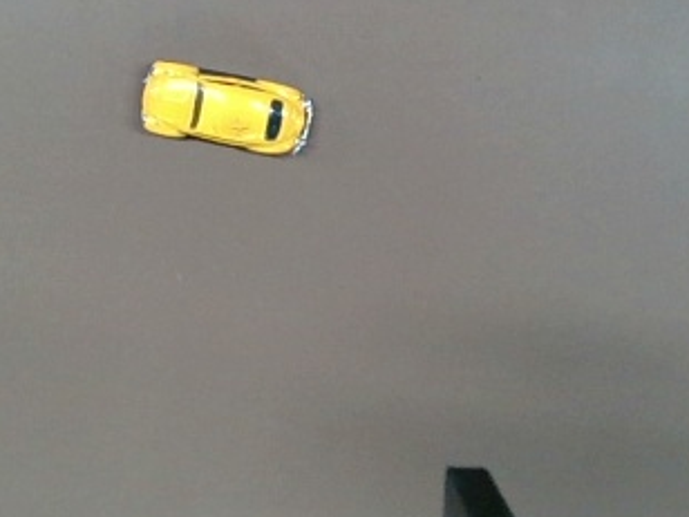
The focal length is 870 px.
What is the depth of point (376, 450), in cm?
60.4
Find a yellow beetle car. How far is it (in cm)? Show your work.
Position in the image: (191, 104)
Opposite edges: (144, 94), (309, 123)
Size in the image = sqrt((309 - 144)^2 + (123 - 94)^2) = 168 px
True size: about 10.7 cm
Distance = focal length * true size / size in the image = 870 * 10.7 / 168 = 55.4 cm
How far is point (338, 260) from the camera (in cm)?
58.8
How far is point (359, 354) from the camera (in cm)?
59.6
